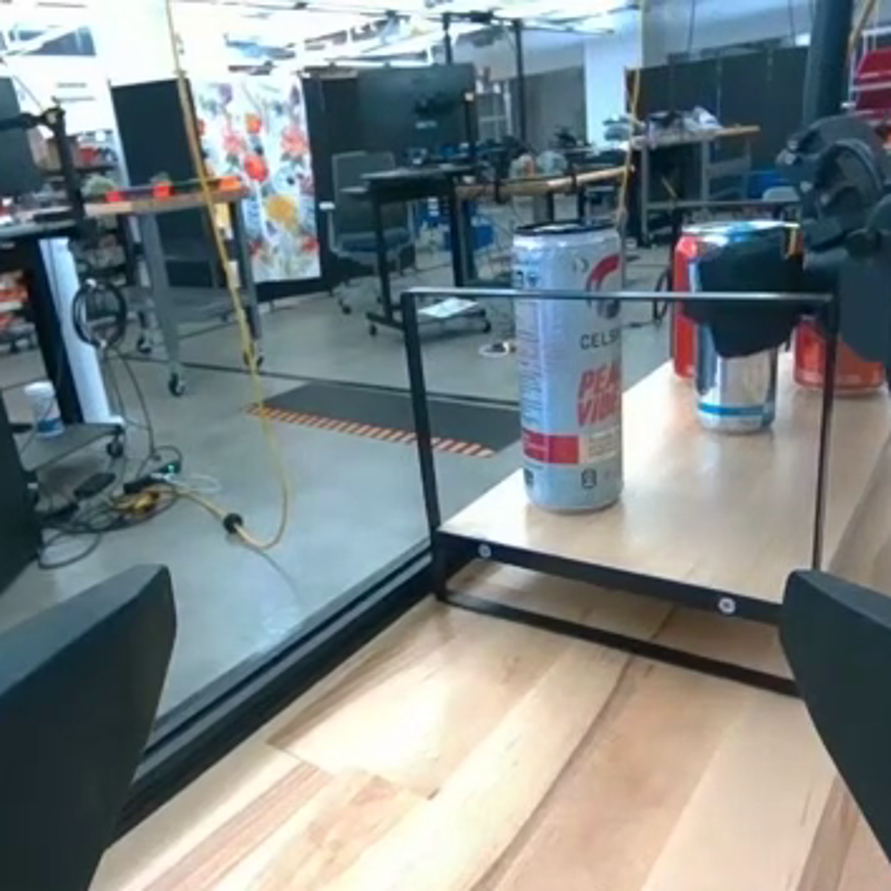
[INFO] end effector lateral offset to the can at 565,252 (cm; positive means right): 6.8
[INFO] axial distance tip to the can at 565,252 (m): 0.326
